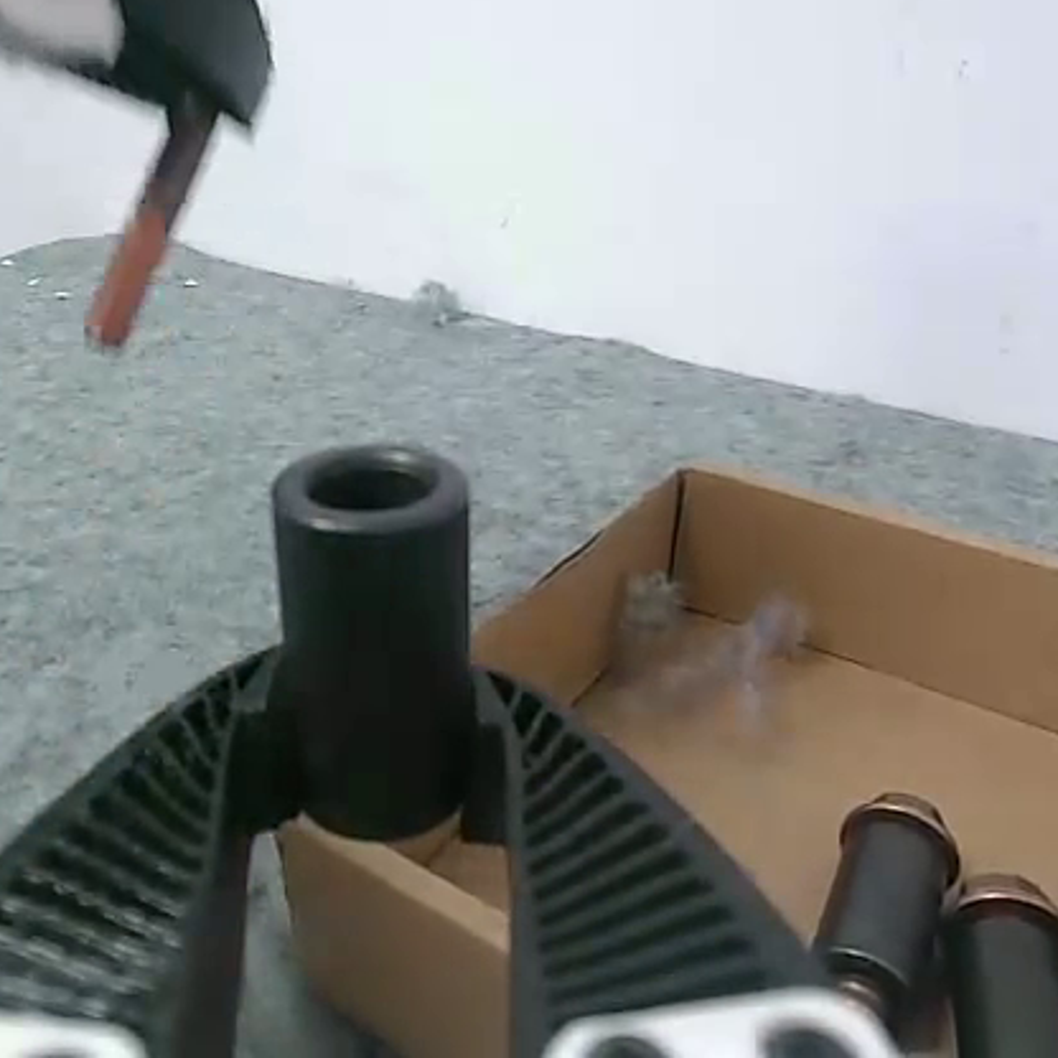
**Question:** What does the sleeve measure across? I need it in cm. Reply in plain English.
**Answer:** Approximately 1.8 centimetres.

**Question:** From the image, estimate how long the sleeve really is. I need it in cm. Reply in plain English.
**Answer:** Estimated 4.0 centimetres.

